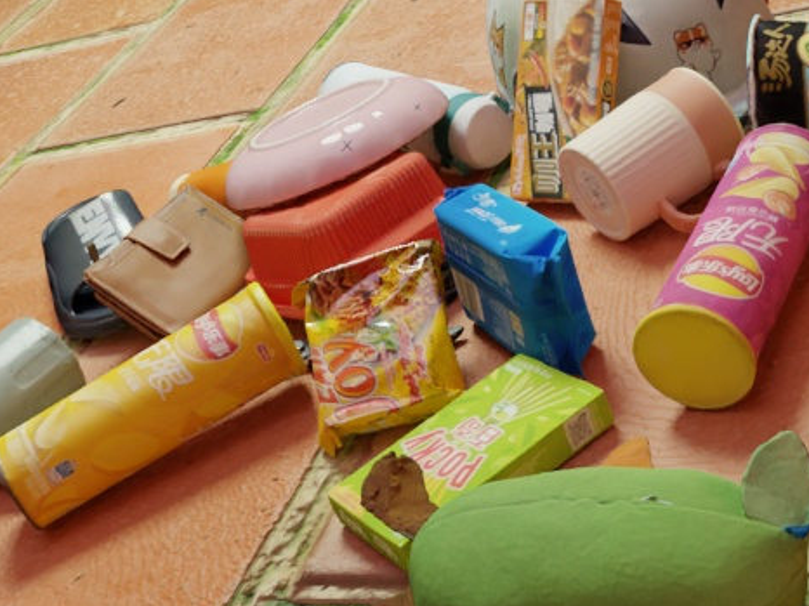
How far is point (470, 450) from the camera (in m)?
0.928
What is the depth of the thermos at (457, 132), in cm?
135.8
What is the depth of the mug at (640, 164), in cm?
111.1
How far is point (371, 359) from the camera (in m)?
1.014
